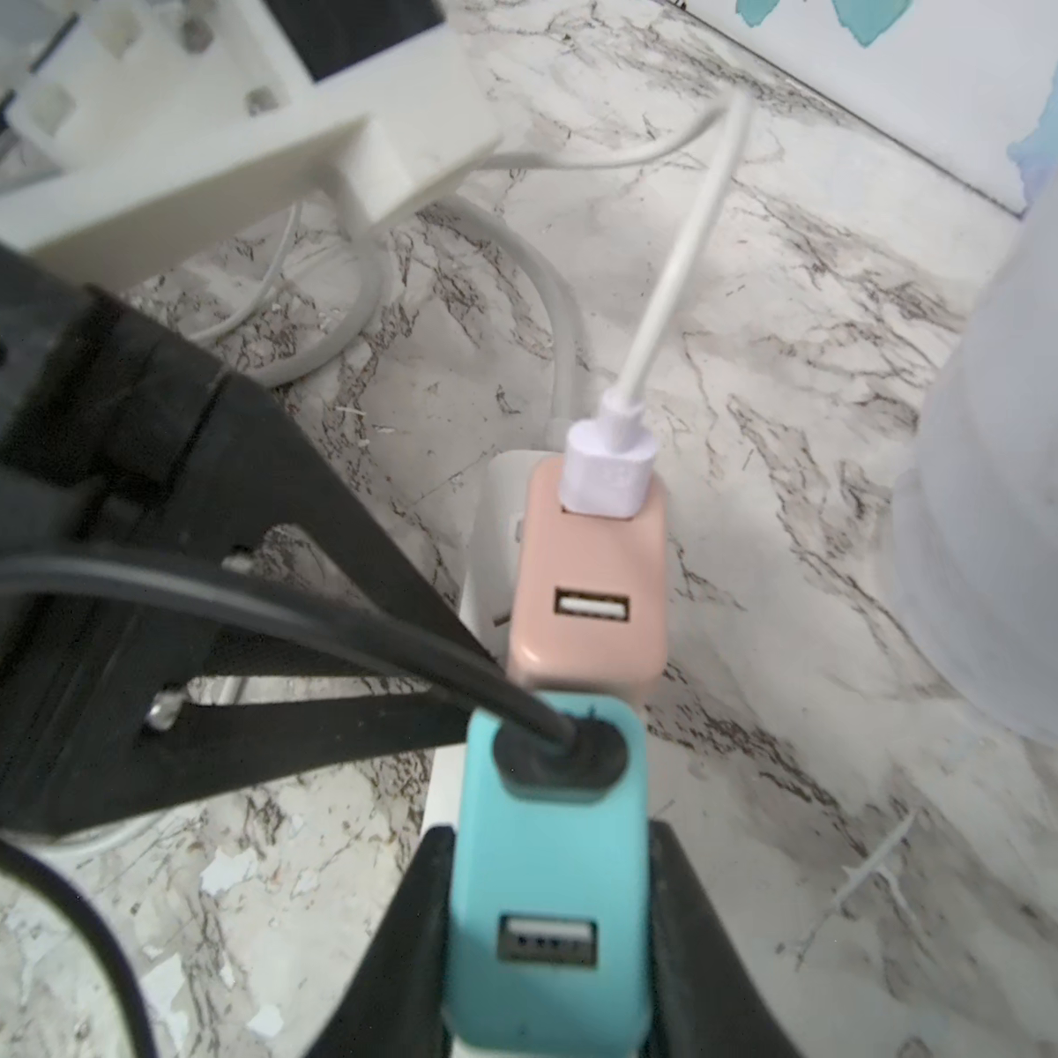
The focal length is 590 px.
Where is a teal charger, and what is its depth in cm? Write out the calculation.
Position in the image: (547, 957)
Edge pixels: (452, 875), (648, 875)
Size in the image = 648 - 452 = 196 px
Physical size ≈ 2.5 cm
Depth = focal length · physical size / size in the image = 590 · 2.5 / 196 = 7.5 cm
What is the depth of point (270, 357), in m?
0.217
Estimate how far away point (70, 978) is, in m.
0.133
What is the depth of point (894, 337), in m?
0.220
